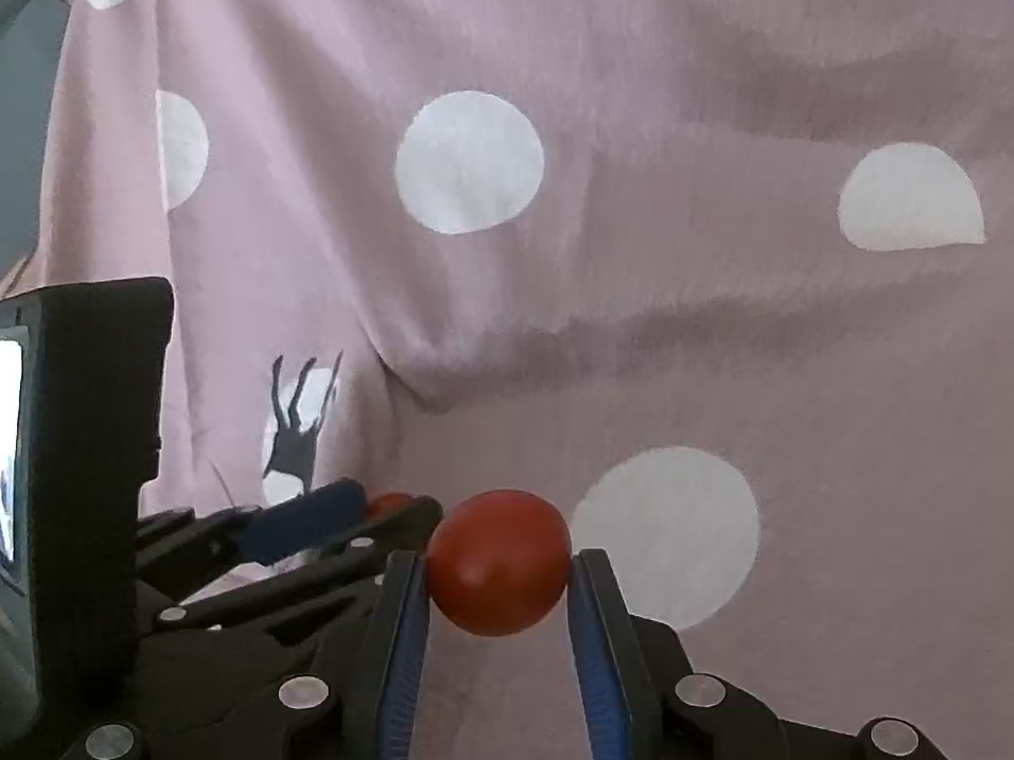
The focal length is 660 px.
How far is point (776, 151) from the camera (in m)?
0.25
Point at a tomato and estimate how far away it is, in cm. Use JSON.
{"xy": [497, 565], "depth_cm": 11.3}
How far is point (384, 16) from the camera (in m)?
0.26
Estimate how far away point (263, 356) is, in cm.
32.3
